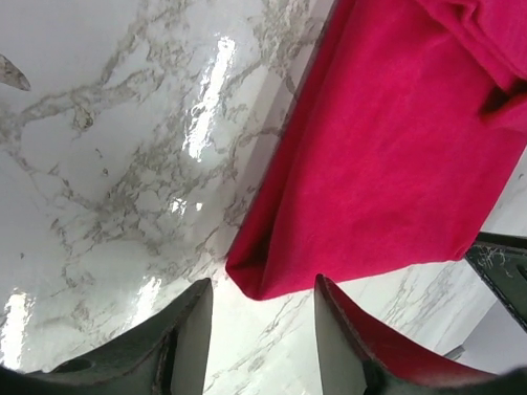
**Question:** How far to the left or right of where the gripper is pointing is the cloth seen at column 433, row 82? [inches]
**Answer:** 2.7 inches to the right

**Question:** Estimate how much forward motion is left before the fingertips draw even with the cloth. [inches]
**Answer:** ~2.8 inches

